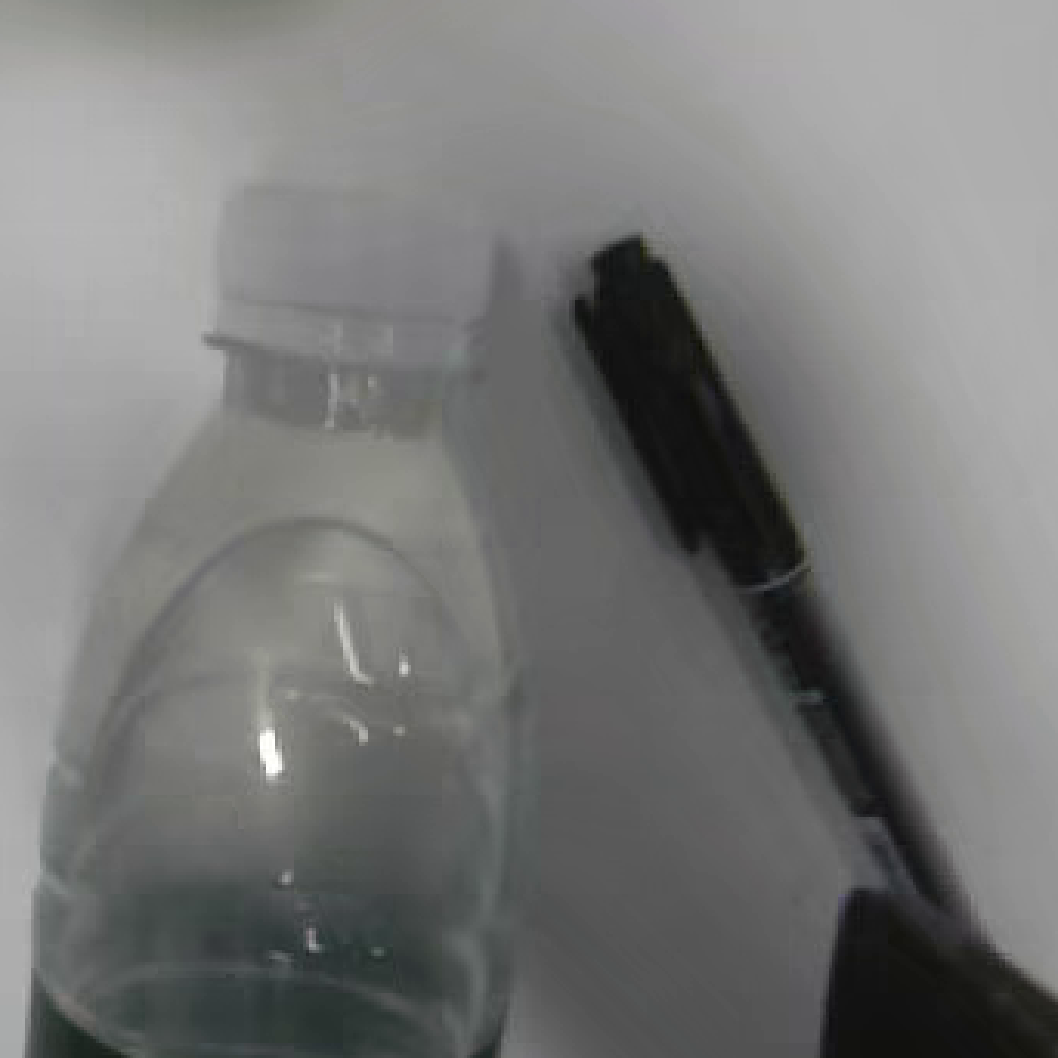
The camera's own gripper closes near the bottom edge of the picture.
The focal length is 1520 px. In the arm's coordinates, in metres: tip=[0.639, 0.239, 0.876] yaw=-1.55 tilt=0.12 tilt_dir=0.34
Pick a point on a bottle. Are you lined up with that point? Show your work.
Bottle: at (279, 830)
Going straight down, the gripper lands at: (389, 793)
Gap right in the image ≈ -0.012 m
Gap up in the image ≈ -0.003 m
Image right, in the arm's axes = (cos(yaw), sin(yaw)) = (cos(-1.55), sin(-1.55)) = (0.021, -1.000)
Image up, in the arm's axes = (-sin(yaw), cos(yaw)) = (1.000, 0.021)
Move = gap right · image right + gap up · image up = -0.012 · (0.021, -1.000) + (-0.003) · (1.000, 0.021) = (-0.003, 0.012) m
Target = tip + move = (0.639, 0.239) + (-0.003, 0.012) = (0.636, 0.251) m
Distance to move = √((-0.003)² + 0.012²) = 0.012 m
Lined up (within 0.02 m)? 0.012 < 0.02, so yes
